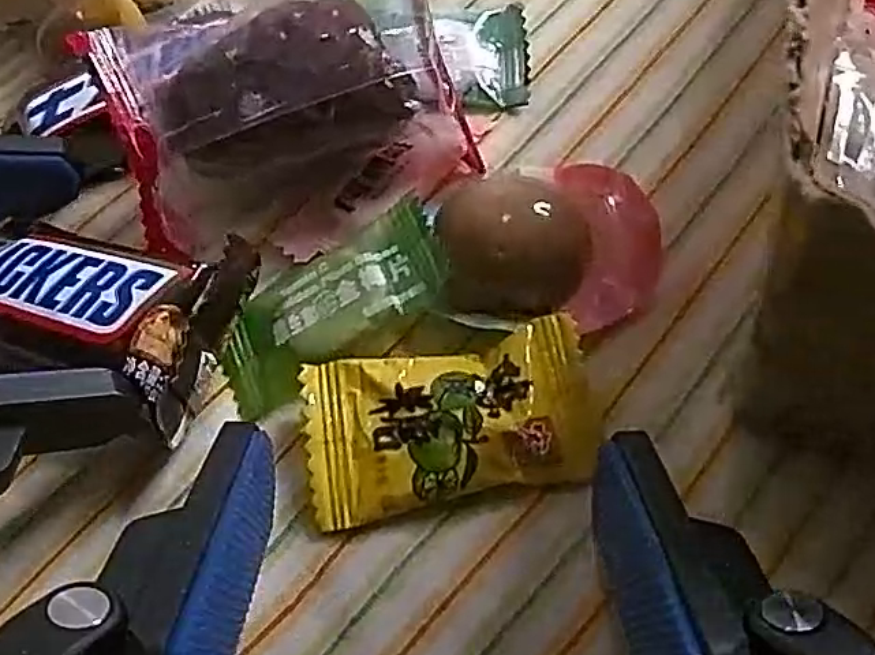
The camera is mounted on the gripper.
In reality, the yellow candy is 2.3 centimetres wide.
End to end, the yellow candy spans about 4.6 centimetres.
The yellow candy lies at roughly 13.1 centimetres from the camera.
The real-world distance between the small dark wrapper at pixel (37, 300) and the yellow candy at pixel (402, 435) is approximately 7.0 centimetres.
